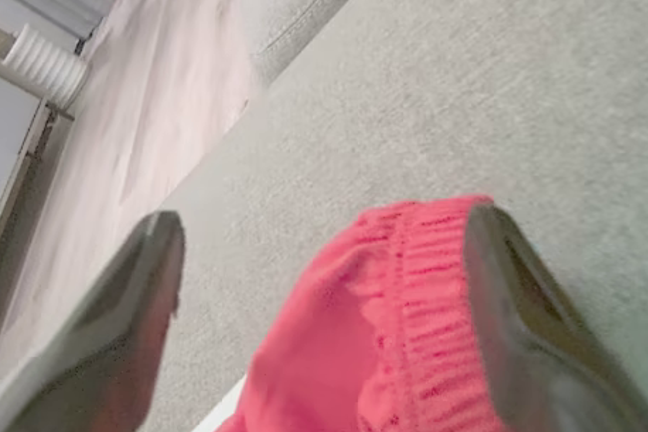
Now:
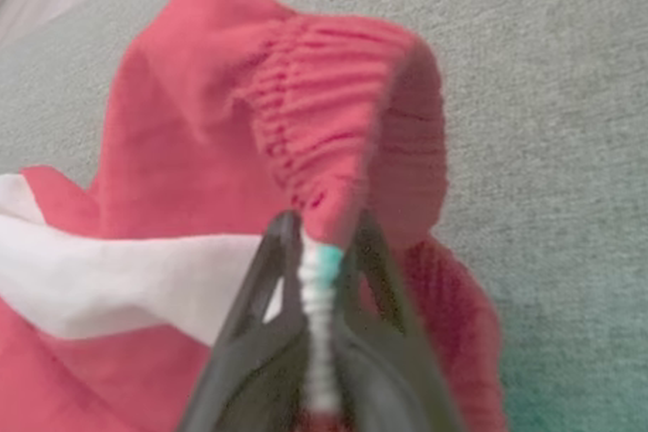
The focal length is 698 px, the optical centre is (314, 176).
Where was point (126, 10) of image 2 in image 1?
[193, 207]
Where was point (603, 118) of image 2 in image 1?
out of view
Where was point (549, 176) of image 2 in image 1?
[639, 172]
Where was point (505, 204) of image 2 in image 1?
[612, 210]
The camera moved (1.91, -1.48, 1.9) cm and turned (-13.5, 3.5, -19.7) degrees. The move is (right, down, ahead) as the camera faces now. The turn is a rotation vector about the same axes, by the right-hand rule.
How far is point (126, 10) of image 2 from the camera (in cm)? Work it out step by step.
In image 1: (193, 207)
Lens distortion: small
With the camera's turn undone = (193, 207) rotated by (13.5, -3.5, 19.7) degrees = (171, -9)
Disparity in x = 171 - 126 = 45 px
Pixels from centre = 171 - 314 = -143 px
Depth = (focal length * move right - pixels from centre * move ahead) / disparity = (698 * 1.91 - (-143) * 1.9) / 45 = (1333.18 - (-271.7)) / 45 = 1604.88 / 45 = 35.7 cm
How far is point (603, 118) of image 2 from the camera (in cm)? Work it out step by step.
In image 1: out of view, so can't triangulate
Estimated depth: about 14.6 cm
